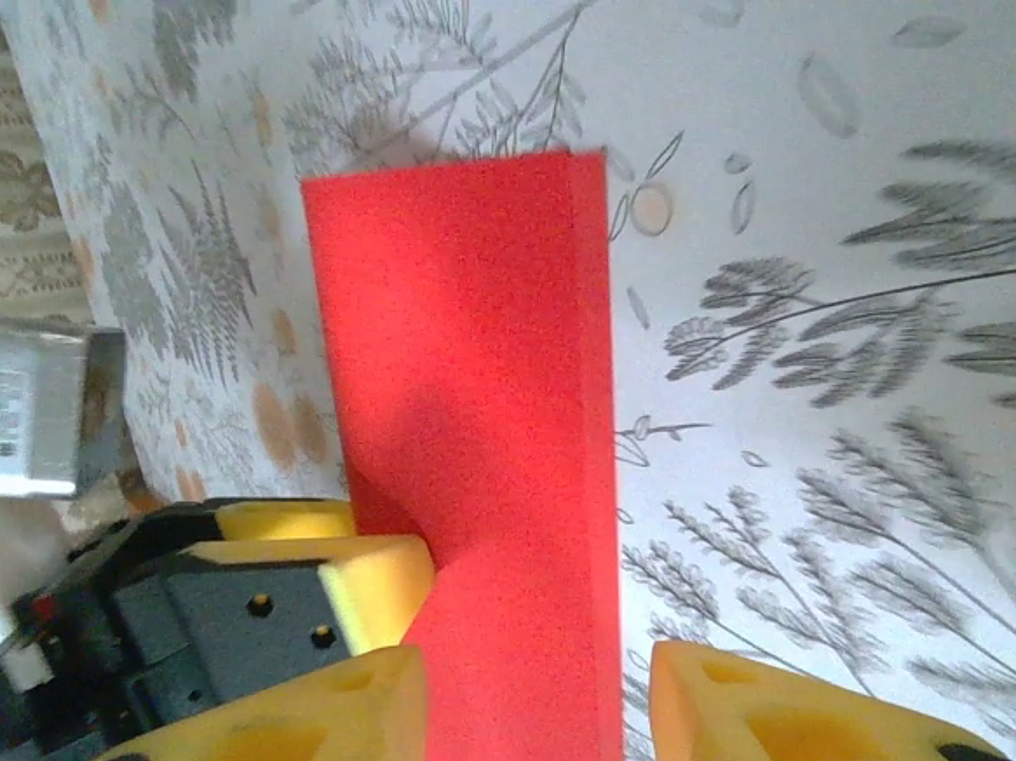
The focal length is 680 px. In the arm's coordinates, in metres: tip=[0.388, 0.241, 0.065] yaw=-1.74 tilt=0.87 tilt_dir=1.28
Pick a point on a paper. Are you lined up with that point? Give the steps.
Paper: at (460, 274)
Spot straight below the gripper: (755, 540)
Error right in the picture ≈ -0.078 m
Error up in the picture ≈ 0.042 m
Picture right, in the arm's axes = (cos(yaw), sin(yaw)) = (cos(-1.74), sin(-1.74)) = (-0.168, -0.986)
Picture up, in the arm's axes = (-sin(yaw), cos(yaw)) = (0.986, -0.168)
Move = error right · picture right + error up · picture up = -0.078 · (-0.168, -0.986) + 0.042 · (0.986, -0.168) = (0.055, 0.070) m
New position = tip + move = (0.388, 0.241) + (0.055, 0.070) = (0.443, 0.311) m
Length of the move = √(0.055² + 0.070²) = 0.089 m
Lined up (within 0.02 m)? 0.089 ≥ 0.02, so no
